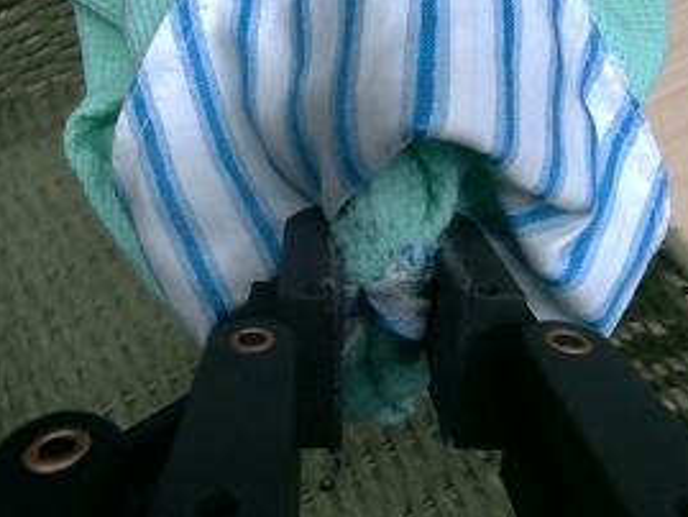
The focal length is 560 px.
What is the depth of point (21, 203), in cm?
29.8
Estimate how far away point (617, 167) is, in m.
0.090
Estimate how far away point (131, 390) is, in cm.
25.9
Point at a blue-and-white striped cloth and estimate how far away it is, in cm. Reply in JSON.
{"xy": [369, 31], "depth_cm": 8.0}
